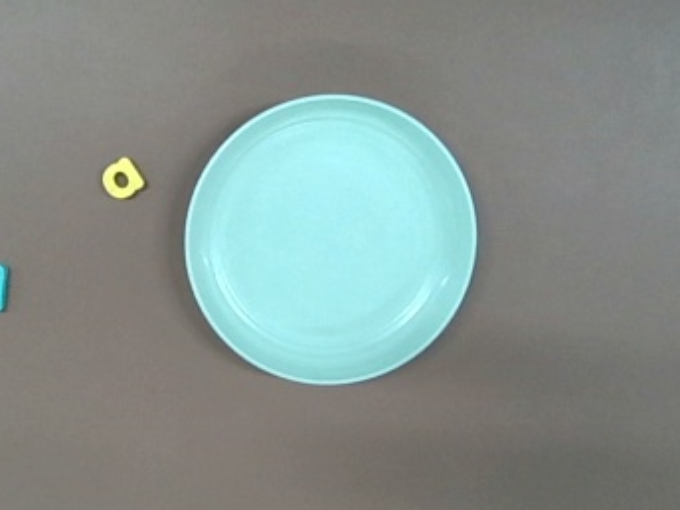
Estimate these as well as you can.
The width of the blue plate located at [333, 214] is 20 cm.
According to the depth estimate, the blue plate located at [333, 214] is 54 cm from the camera.
